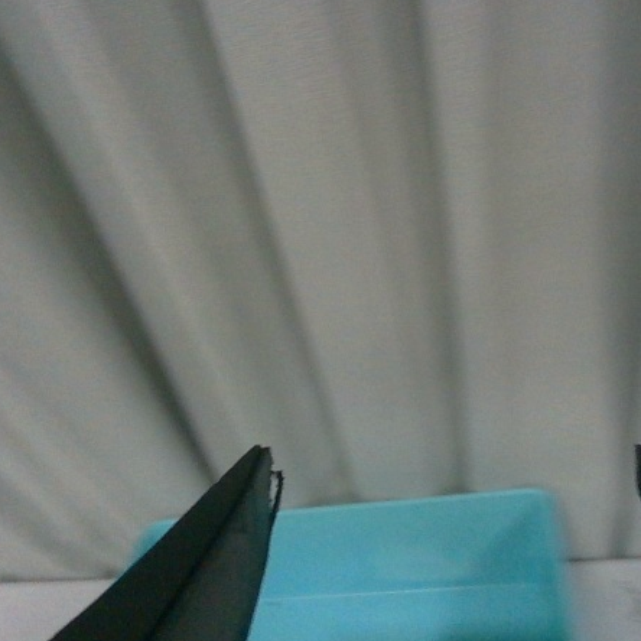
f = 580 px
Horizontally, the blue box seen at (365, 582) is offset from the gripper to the left.
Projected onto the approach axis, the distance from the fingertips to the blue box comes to 22.2cm.
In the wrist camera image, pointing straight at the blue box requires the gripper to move down.
